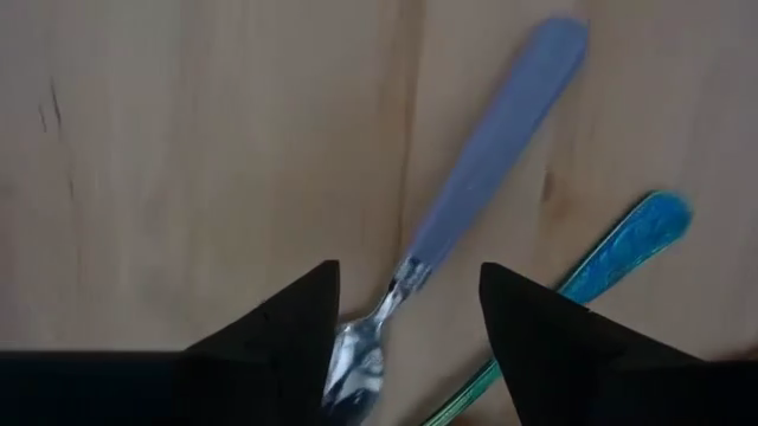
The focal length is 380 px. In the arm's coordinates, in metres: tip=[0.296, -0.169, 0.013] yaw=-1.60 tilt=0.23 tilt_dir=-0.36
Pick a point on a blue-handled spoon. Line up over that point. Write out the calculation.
Blue-handled spoon: pixel (463, 199)
Going straight down, the gripper lands at: (406, 263)
Error right in the picture ≈ 0.019 m
Error up in the picture ≈ 0.022 m
Picture right, in the arm's axes = (cos(yaw), sin(yaw)) = (cos(-1.60), sin(-1.60)) = (-0.029, -1.000)
Picture up, in the arm's axes = (-sin(yaw), cos(yaw)) = (1.000, -0.029)
Move = error right × picture right + error up × picture up = 0.019 × (-0.029, -1.000) + 0.022 × (1.000, -0.029) = (0.021, -0.020) m
New position = tip + move = (0.296, -0.169) + (0.021, -0.020) = (0.317, -0.189) m
Length of the move = √(0.021² + (-0.020)²) = 0.029 m
Lined up to begin with (within 0.02 m)? 0.029 ≥ 0.02, so no
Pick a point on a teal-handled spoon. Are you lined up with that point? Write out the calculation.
Teal-handled spoon: pixel (616, 241)
Going straight down, the gripper lands at: (406, 263)
Error right in the picture ≈ 0.075 m
Error up in the picture ≈ 0.006 m
Picture right, in the arm's axes = (cos(yaw), sin(yaw)) = (cos(-1.60), sin(-1.60)) = (-0.029, -1.000)
Picture up, in the arm's axes = (-sin(yaw), cos(yaw)) = (1.000, -0.029)
Move = error right × picture right + error up × picture up = 0.075 × (-0.029, -1.000) + 0.006 × (1.000, -0.029) = (0.004, -0.075) m
New position = tip + move = (0.296, -0.169) + (0.004, -0.075) = (0.300, -0.244) m
Length of the move = √(0.004² + (-0.075)²) = 0.075 m
Lined up (within 0.02 m)? 0.075 ≥ 0.02, so no
